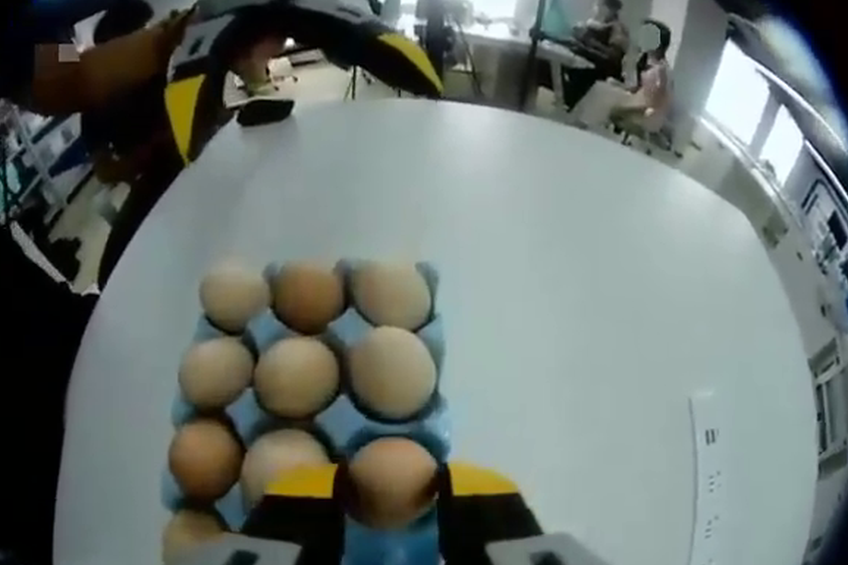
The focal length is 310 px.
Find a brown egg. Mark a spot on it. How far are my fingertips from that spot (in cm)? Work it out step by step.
Where the fingertips would meet: pixel (418, 446), depth: about 12.8 cm
Brown egg: pixel (393, 373), depth: about 13.0 cm
Ahead = object depth - fingertip depth = 13.0 - 12.8 = 0.2 cm
Right of the fingertips: about -1.1 cm
Down from the fingertips: about -3.3 cm
Total distance = sqrt(ahead^2 + right^2 + down^2) = sqrt(0.2^2 + (-1.1)^2 + (-3.3)^2) = 3.5 cm
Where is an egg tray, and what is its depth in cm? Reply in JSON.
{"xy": [345, 427], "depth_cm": 12.8}
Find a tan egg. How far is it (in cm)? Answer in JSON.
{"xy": [217, 366], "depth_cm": 13.1}
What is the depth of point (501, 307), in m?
0.200
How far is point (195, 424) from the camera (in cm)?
11.7
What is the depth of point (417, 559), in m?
0.107
